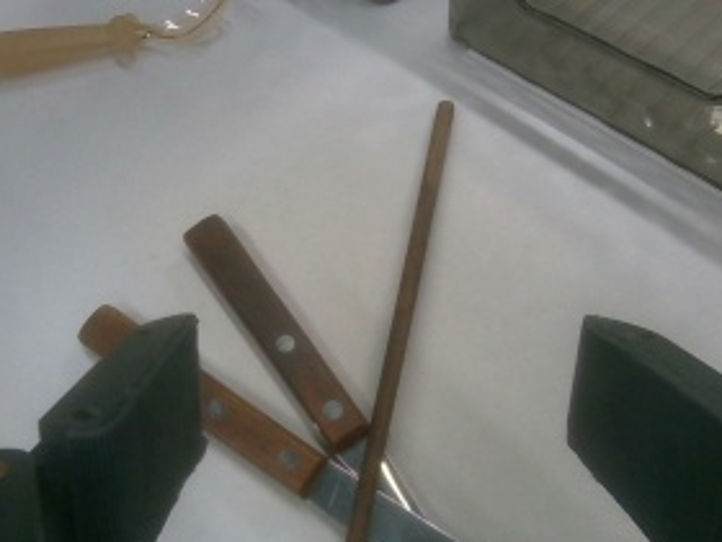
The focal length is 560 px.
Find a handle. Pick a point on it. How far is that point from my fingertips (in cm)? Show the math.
Where the fingertips would meet: pixel (378, 342), depth ≈ 11.2 cm
Handle: pixel (241, 285), depth ≈ 19.1 cm
Ahead = object depth - fingertip depth = 19.1 - 11.2 = 7.9 cm
Right of the fingertips ≈ -4.1 cm
Down from the fingertips ≈ -1.5 cm
Distance = √(ahead² + right² + down²) = √(7.9² + (-4.1)² + (-1.5)²) = 9.0 cm
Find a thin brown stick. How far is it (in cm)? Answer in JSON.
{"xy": [357, 540], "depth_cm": 15.4}
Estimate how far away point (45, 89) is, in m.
0.27
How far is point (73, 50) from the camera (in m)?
0.27
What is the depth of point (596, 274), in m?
0.18
